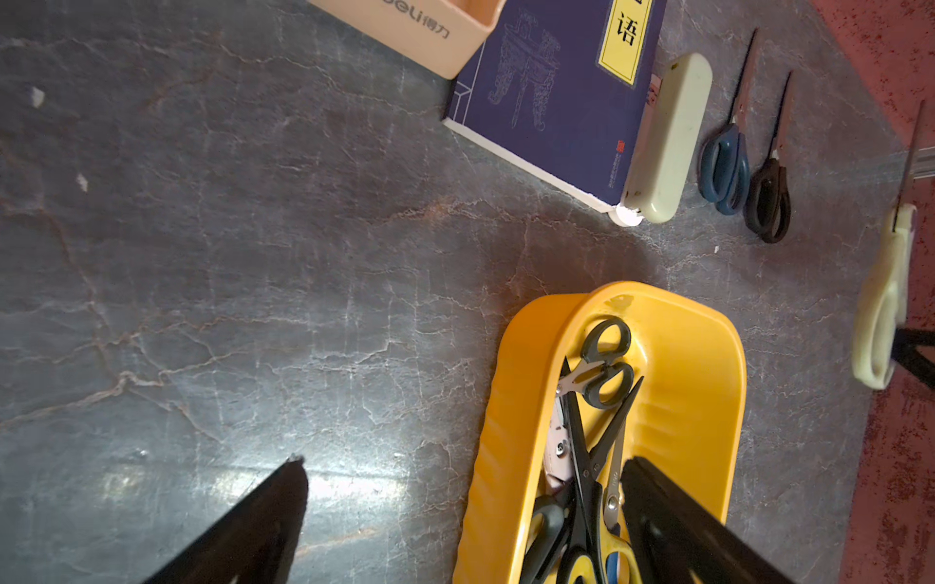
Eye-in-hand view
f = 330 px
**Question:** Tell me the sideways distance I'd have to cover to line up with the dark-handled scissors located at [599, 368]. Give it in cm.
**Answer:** From here, 9.7 centimeters right.

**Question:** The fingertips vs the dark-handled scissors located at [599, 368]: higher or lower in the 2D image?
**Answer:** In the 2D image, the fingertips appear lower than the dark-handled scissors located at [599, 368].

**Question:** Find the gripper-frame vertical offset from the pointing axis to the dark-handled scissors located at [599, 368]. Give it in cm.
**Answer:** It's 6.5 centimeters down.

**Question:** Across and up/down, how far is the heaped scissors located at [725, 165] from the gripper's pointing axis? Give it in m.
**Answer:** Move the gripper 0.229 meters right and 0.050 meters up.

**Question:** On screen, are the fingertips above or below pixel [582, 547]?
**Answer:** In the photo, the fingertips are above pixel [582, 547].

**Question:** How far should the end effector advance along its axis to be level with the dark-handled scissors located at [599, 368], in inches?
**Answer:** Approximately 4.9 inches.

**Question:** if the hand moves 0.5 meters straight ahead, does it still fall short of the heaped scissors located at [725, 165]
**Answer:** nope

